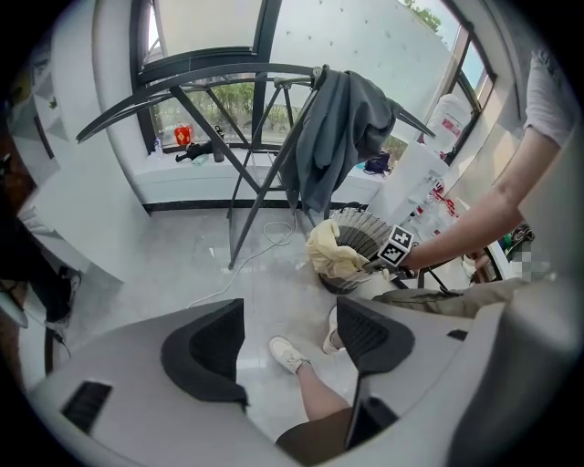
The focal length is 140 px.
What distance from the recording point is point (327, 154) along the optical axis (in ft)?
1.012

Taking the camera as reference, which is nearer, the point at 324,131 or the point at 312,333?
the point at 324,131

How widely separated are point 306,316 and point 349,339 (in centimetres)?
76.1

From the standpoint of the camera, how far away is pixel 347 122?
0.842ft

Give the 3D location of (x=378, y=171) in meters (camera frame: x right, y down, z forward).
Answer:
(0.865, -0.632, 1.185)

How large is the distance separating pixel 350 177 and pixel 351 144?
0.861 meters

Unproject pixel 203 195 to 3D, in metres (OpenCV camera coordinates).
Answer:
(-0.687, -0.299, 0.952)

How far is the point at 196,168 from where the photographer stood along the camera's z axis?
2.522ft

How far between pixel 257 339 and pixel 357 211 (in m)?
0.867

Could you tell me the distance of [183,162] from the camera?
2.498ft

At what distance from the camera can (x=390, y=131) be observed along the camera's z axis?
28.7 centimetres

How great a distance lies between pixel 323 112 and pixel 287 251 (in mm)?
812

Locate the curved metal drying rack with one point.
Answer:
(228, 77)

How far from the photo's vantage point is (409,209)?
1034mm

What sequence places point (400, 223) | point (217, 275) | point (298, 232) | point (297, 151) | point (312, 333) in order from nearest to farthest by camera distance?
point (297, 151) → point (312, 333) → point (217, 275) → point (298, 232) → point (400, 223)

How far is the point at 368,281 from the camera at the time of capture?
2.954 ft

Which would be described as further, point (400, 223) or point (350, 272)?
point (400, 223)

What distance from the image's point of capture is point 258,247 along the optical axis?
924 millimetres
